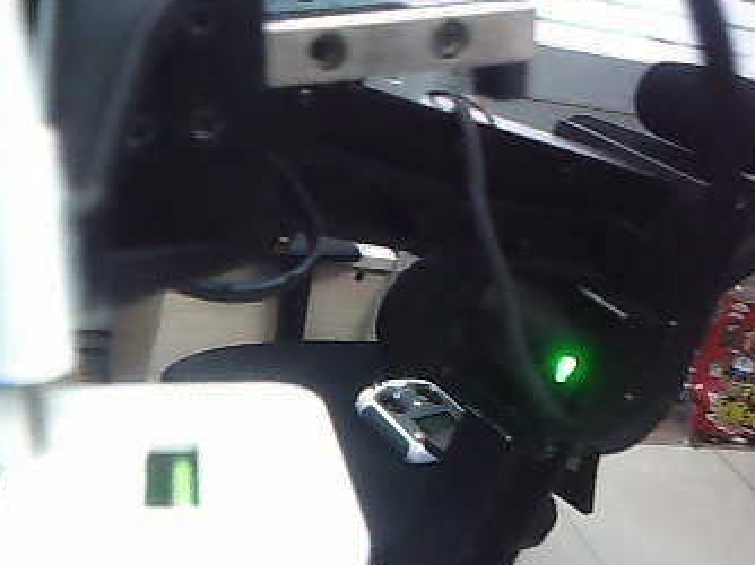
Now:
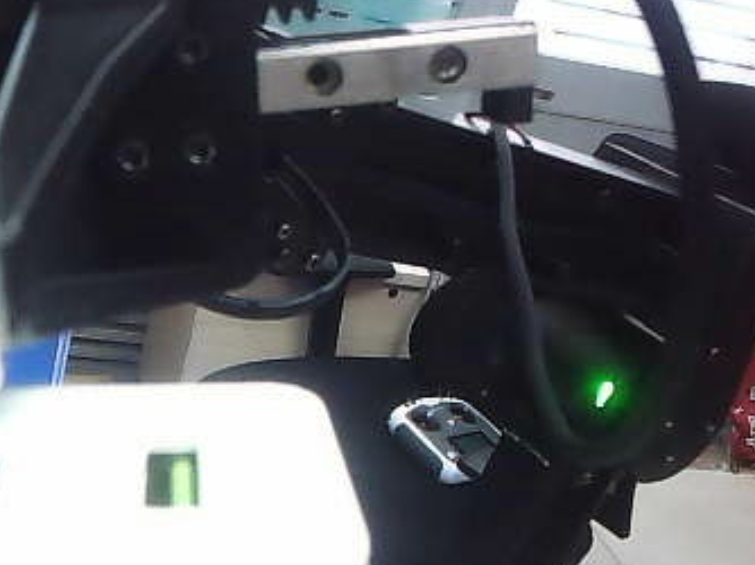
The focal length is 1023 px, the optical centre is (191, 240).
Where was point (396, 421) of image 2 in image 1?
[364, 403]
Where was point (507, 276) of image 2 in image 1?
[473, 259]
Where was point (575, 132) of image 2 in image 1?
[537, 114]
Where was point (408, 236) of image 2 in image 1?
[372, 217]
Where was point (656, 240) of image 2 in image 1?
[619, 221]
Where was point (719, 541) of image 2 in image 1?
[680, 515]
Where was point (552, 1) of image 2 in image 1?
out of view
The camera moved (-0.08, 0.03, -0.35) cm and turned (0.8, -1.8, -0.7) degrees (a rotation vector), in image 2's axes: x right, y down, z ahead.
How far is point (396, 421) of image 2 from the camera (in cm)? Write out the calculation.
Match in image 1: (364, 403)
Lens distortion: small
Corrected for the turn = (364, 403) rotated by (-0.8, 1.8, 0.7) degrees = (396, 421)
Disparity in x = 396 - 396 = 0 px, too small to triangulate
Estimated depth ≈ 159.0 cm
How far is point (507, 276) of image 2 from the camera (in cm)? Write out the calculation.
Match in image 1: (473, 259)
Lens distortion: small
Corrected for the turn = (473, 259) rotated by (-0.8, 1.8, 0.7) degrees = (508, 277)
Disparity in x = 508 - 507 = 1 px, too small to triangulate
Estimated depth ≈ 33.6 cm
